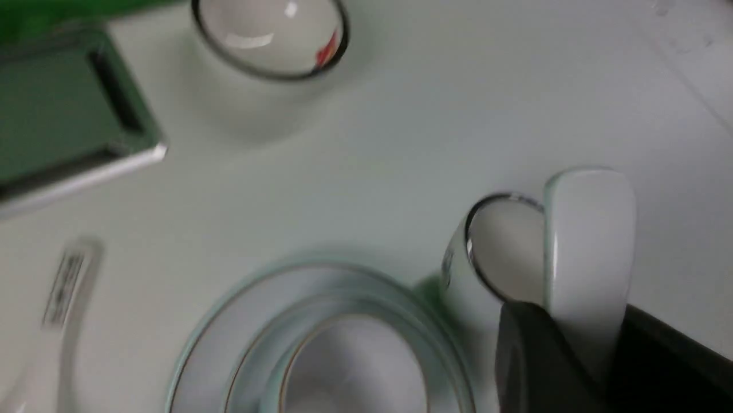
1. So which is further, the metal-framed hatch at column 63, row 115 or pixel column 611, row 296?
the metal-framed hatch at column 63, row 115
2. Tell me if pixel column 117, row 359 is beyond 20 centimeters from the camera. Write 1 for yes and 0 for no.
1
3. Pixel column 515, row 180 is it farther from camera than pixel column 341, row 212? Write 1 for yes and 0 for no.
1
4. What's the range from the camera to pixel column 276, row 273?
about 34.2 centimeters
5. How far does pixel column 691, row 96 lie from the point of view of this shot?
about 62.4 centimeters
6. From the camera, how far is pixel column 426, row 163?
about 43.8 centimeters
7. need distance the metal-framed hatch at column 63, row 115 to pixel column 426, row 163
about 26.9 centimeters
